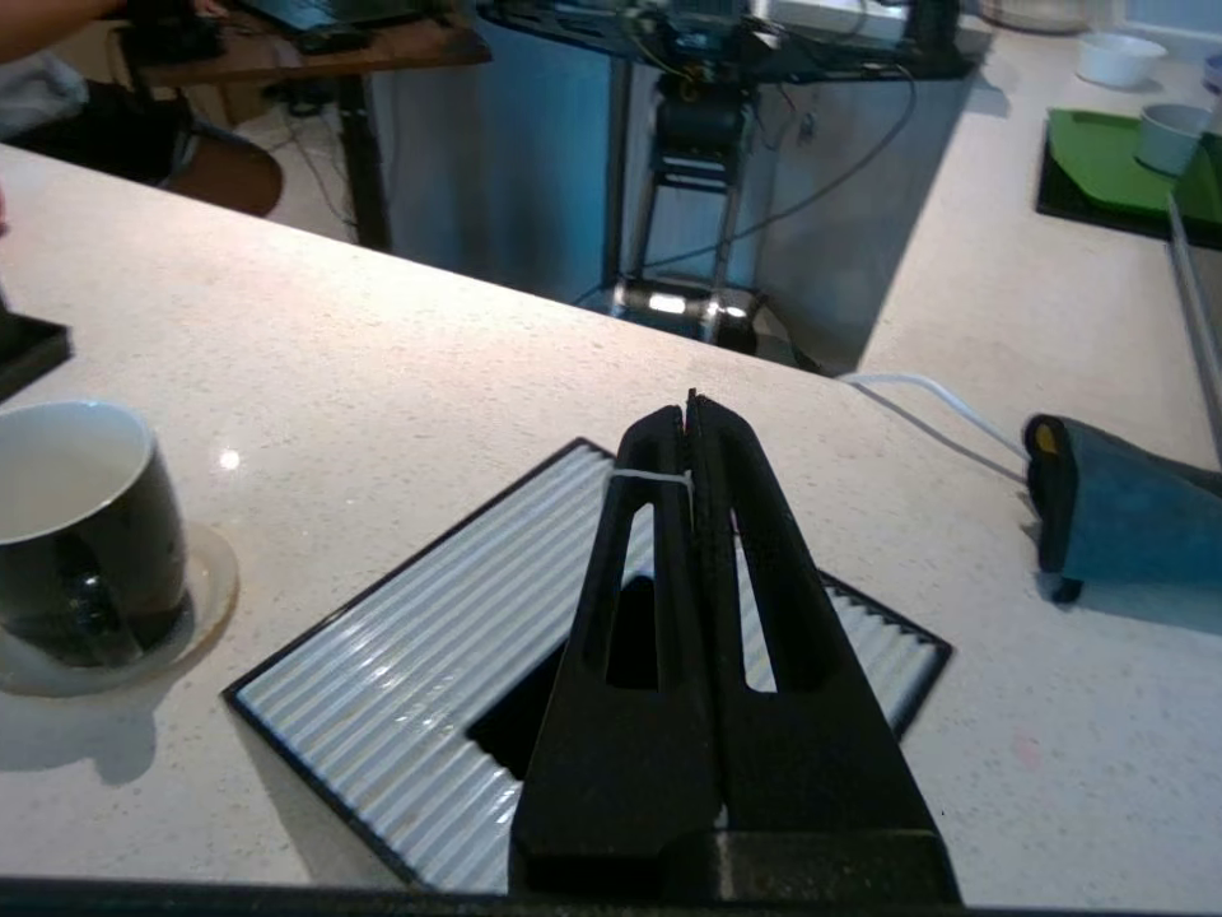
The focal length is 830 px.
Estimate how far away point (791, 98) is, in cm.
144.6
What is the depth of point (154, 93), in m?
1.373
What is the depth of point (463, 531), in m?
0.237
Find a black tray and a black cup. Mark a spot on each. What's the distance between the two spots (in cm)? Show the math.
Black tray: pixel (41, 352), depth ≈ 53.1 cm
Black cup: pixel (36, 498), depth ≈ 36.0 cm
Difference in the image plane ≈ 14.7 cm
Depth difference = 53.1 - 36.0 = 17.1 cm
Straight-line distance = √(difference in the image plane² + depth difference²) = √(14.7² + 17.1²) = 22.5 cm
